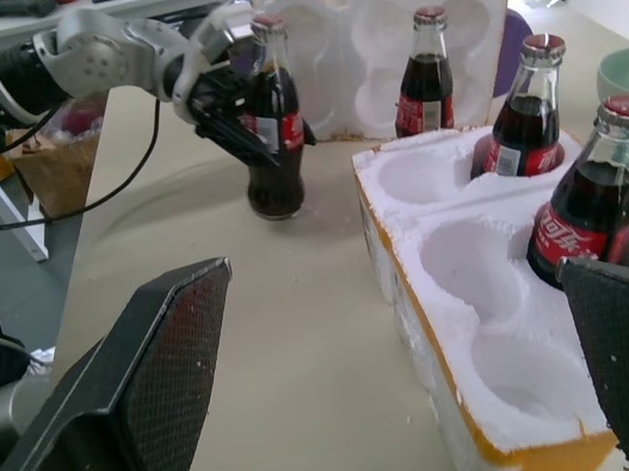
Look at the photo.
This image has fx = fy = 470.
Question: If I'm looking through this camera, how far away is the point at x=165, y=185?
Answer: 21.6 inches

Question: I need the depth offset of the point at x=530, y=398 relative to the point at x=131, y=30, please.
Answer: -7.4 inches

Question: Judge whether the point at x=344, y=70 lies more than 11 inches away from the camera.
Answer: yes

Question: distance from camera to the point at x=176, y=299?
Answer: 2.8 inches

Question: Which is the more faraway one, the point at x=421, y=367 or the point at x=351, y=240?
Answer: the point at x=351, y=240

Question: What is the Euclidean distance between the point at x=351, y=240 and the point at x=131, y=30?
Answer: 10.8 inches

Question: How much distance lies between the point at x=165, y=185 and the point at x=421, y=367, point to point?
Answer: 14.5 inches

